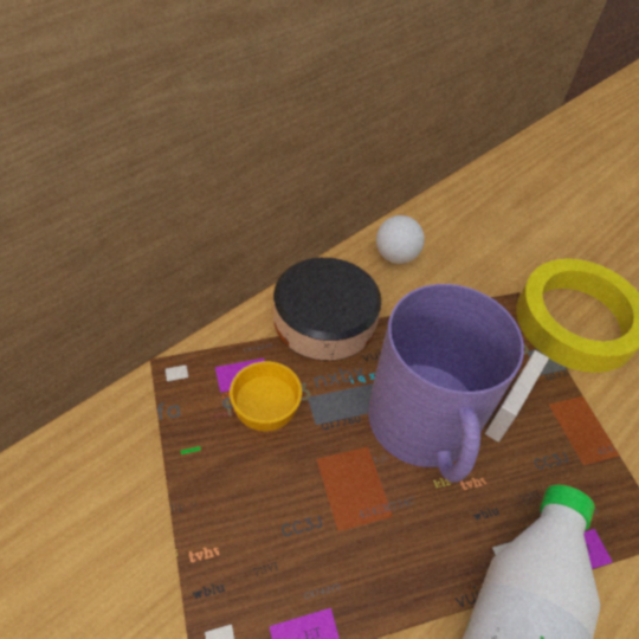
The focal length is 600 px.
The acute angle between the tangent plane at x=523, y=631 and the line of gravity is 71 degrees.
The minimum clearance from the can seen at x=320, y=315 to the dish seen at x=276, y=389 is 2.3 centimeters.
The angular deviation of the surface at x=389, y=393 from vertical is 0 degrees.
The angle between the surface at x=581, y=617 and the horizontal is 32 degrees.
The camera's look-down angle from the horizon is 52 degrees.
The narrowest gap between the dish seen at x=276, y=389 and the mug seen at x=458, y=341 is 5.0 centimeters.
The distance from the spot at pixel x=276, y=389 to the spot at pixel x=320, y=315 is 6.4 centimeters.
